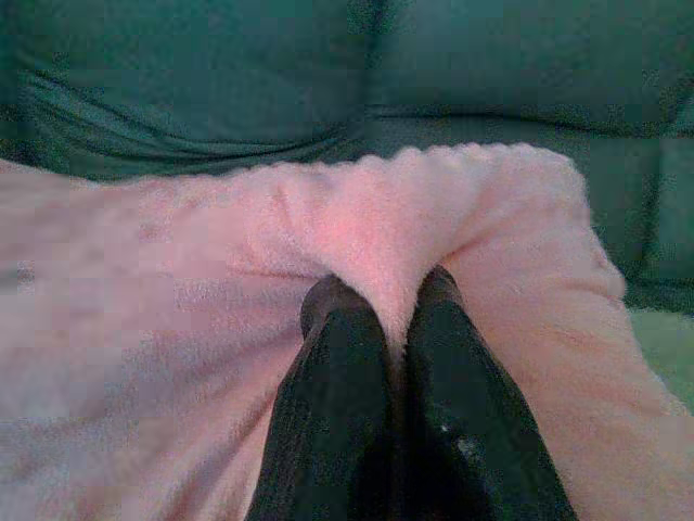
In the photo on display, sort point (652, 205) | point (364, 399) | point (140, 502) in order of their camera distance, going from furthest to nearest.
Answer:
point (652, 205) > point (140, 502) > point (364, 399)

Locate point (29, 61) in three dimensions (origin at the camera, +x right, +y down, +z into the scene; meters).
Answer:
(-0.456, -0.281, 0.628)

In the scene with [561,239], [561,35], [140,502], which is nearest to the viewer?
[140,502]

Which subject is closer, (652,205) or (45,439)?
(45,439)

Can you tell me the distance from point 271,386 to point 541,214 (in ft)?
0.327

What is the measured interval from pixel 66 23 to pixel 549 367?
710mm

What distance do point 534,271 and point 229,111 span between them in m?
0.576

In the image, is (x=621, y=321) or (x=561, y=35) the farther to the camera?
(x=561, y=35)

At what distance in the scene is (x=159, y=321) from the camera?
0.331 feet

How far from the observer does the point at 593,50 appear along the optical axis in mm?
611

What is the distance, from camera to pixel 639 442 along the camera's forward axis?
0.081 m

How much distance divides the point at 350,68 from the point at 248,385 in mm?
615

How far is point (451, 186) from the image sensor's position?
4.87 inches

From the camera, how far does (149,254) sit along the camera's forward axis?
0.433 feet

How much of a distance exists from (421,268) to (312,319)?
0.023m

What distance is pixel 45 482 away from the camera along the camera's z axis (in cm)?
8.3

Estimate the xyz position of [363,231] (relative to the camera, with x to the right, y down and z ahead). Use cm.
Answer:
(0.3, -0.5, 8.8)

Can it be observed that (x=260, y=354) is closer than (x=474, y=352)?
No

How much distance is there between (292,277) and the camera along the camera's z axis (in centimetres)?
10.4

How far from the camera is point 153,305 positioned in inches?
4.17

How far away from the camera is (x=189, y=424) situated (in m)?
0.091

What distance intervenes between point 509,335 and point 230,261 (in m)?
0.071

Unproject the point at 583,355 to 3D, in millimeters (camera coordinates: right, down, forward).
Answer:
(54, 22, 99)
